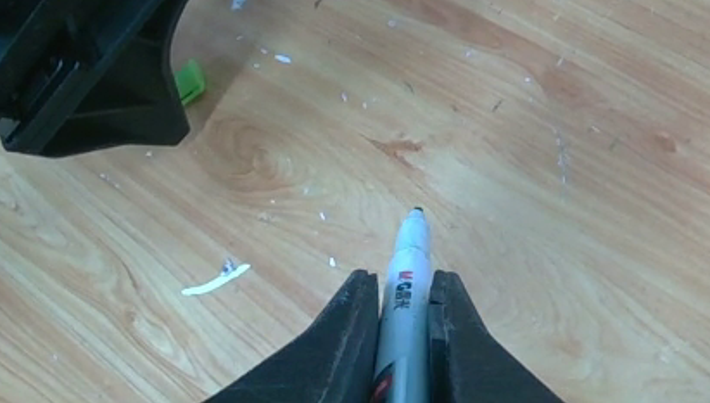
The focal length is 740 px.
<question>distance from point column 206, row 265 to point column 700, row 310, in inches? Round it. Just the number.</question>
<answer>8</answer>
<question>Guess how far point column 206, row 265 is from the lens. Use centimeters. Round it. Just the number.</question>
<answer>34</answer>
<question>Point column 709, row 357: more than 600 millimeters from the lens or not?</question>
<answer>No</answer>
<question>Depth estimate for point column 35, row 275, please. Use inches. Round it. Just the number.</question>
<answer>15</answer>
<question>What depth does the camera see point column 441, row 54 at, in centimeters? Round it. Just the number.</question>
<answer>33</answer>
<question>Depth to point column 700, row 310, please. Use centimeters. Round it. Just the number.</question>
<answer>27</answer>
